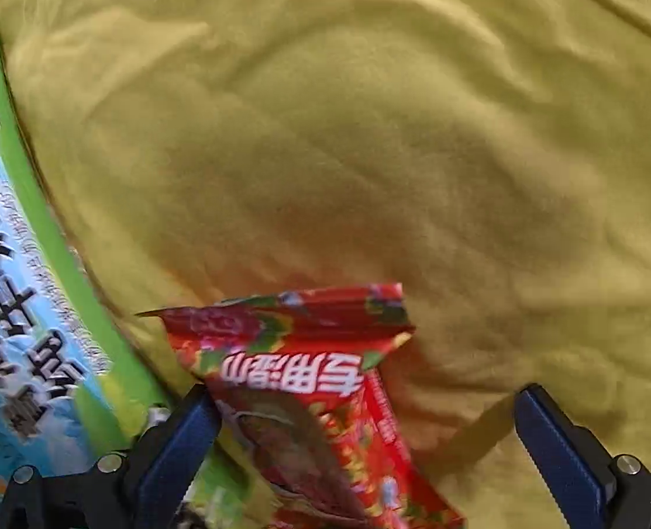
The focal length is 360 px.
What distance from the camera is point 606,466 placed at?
0.05m

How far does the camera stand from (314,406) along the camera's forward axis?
0.08 m

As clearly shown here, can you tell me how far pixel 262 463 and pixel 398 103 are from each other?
0.388 feet

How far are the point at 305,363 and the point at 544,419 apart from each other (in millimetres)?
70

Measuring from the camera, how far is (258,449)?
104 millimetres

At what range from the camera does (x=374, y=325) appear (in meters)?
0.09

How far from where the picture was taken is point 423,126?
0.09 meters

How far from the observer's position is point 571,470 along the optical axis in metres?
0.06

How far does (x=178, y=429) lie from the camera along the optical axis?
87 mm

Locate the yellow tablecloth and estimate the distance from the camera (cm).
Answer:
(423, 120), 8.5 cm

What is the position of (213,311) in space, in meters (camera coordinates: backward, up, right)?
(-0.099, -0.013, -0.032)

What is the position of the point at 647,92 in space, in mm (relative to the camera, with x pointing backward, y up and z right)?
(-61, 52, 89)

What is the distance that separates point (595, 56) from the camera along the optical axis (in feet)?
0.21

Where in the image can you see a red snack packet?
(323, 412)

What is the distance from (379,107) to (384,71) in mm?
10

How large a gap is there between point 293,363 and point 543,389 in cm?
8.0
